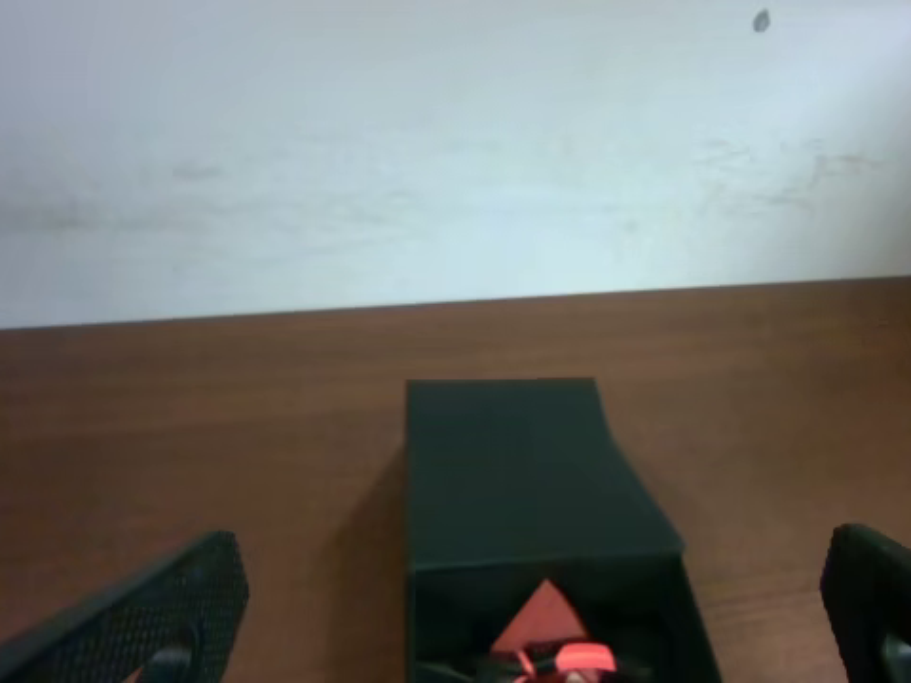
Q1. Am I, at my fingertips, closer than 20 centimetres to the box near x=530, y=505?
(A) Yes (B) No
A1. B

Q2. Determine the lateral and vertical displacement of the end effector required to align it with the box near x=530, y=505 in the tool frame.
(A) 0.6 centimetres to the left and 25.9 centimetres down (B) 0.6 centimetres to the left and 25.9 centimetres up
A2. A

